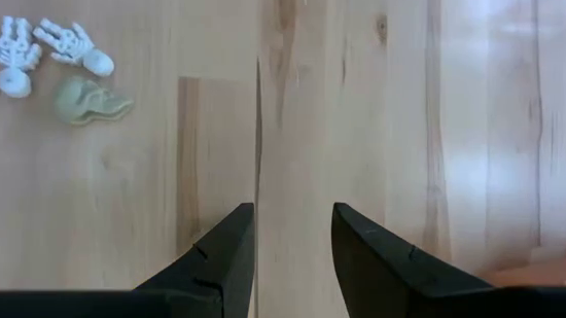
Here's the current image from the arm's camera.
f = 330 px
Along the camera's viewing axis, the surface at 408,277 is 2.5 inches out.
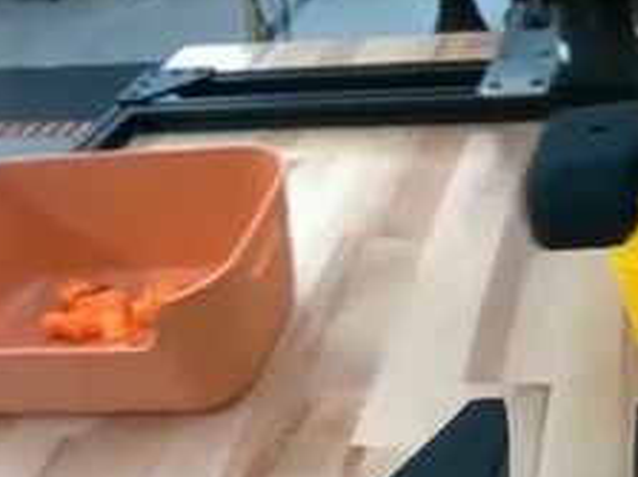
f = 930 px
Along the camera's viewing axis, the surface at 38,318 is 22.0 inches out.
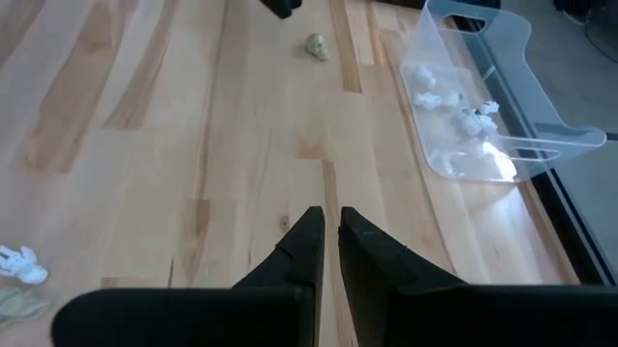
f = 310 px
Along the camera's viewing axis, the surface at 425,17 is 13.3 inches out.
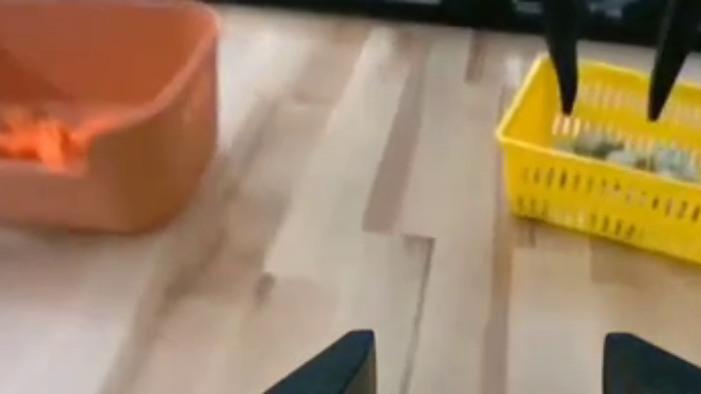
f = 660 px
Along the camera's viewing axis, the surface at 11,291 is 13.7 inches out.
